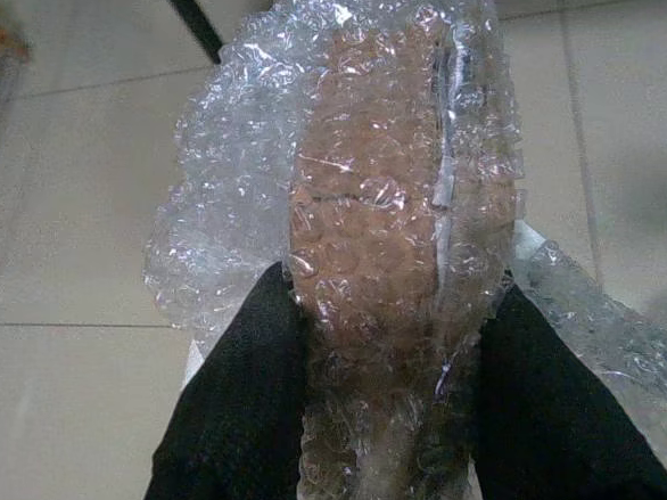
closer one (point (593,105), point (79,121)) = Point (593,105)
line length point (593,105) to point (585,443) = 0.750m
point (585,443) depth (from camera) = 0.059m
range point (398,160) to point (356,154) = 0.007m
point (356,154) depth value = 0.077m
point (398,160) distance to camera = 0.075m
